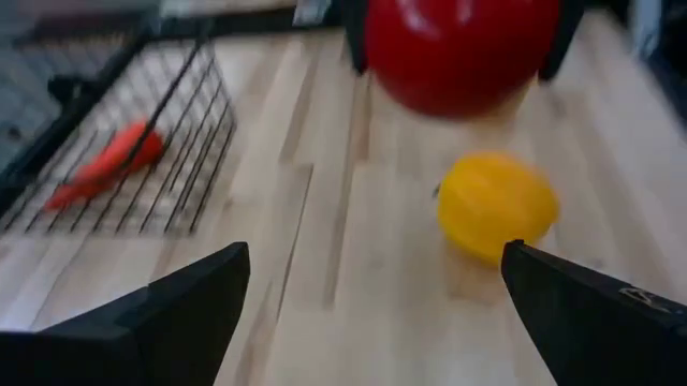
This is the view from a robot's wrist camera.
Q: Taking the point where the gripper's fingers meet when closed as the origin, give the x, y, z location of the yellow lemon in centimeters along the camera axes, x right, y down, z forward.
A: [9.4, -1.9, 12.9]
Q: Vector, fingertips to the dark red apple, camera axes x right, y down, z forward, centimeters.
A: [2.3, -6.3, -0.6]
